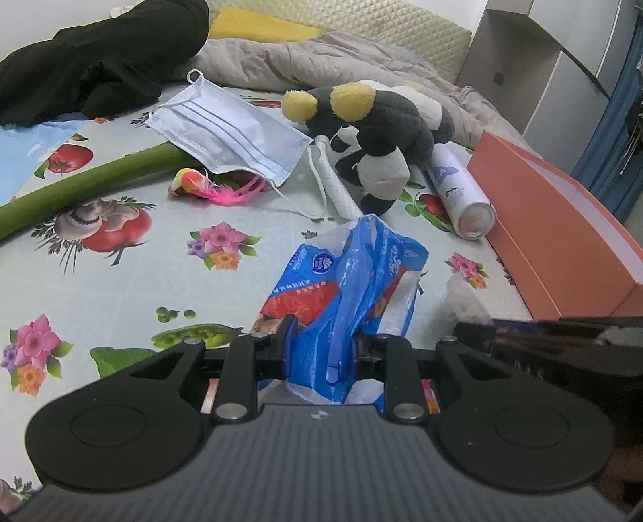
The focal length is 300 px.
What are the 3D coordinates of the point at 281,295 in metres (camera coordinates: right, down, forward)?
(-0.020, 0.022, 0.154)

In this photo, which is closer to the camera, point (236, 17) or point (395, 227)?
point (395, 227)

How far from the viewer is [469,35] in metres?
1.471

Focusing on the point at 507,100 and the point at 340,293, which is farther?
the point at 507,100

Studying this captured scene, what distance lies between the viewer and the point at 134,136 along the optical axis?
1.110ft

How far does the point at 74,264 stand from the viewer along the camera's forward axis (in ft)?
0.570

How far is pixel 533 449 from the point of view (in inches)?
1.47

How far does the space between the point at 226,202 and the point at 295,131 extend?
0.105 metres

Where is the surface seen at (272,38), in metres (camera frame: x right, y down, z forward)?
(-0.257, -1.154, 1.306)

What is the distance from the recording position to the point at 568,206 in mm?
238

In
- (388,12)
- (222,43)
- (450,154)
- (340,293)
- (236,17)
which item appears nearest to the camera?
(340,293)

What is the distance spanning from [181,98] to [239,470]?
1.193 feet

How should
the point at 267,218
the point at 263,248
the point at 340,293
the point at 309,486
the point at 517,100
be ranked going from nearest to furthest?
the point at 309,486
the point at 340,293
the point at 263,248
the point at 267,218
the point at 517,100

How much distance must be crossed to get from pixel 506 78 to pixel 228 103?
2319 mm

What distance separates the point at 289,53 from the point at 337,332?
651 mm

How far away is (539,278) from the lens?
270 mm

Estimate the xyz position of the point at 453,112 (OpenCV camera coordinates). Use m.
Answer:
(0.336, -0.356, 0.648)

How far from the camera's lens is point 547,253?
0.263m

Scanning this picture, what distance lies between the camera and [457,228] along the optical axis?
34.9 centimetres

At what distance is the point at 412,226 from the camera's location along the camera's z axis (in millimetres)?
341

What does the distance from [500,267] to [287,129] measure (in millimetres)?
305

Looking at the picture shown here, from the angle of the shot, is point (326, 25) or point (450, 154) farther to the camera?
point (326, 25)

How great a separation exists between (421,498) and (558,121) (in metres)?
2.370
